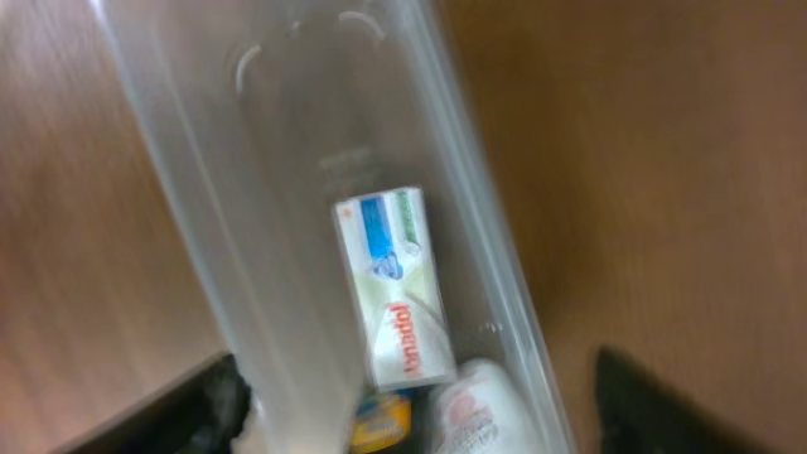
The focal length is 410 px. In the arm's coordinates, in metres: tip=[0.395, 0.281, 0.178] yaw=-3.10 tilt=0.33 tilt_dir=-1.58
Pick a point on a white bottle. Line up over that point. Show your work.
White bottle: at (483, 421)
Spot straight below the gripper: (397, 259)
Offset right in the image ≈ 0.046 m
Offset up in the image ≈ -0.080 m
Image right, in the arm's axes = (cos(yaw), sin(yaw)) = (cos(-3.10), sin(-3.10)) = (-0.999, -0.042)
Image up, in the arm's axes = (-sin(yaw), cos(yaw)) = (0.042, -0.999)
Move = offset right · image right + offset up · image up = 0.046 · (-0.999, -0.042) + (-0.080) · (0.042, -0.999) = (-0.049, 0.078) m
Target = tip + move = (0.395, 0.281) + (-0.049, 0.078) = (0.346, 0.359) m
Length of the move = √((-0.049)² + 0.078²) = 0.092 m
Lined up already (within 0.02 m)? 0.092 ≥ 0.02, so no
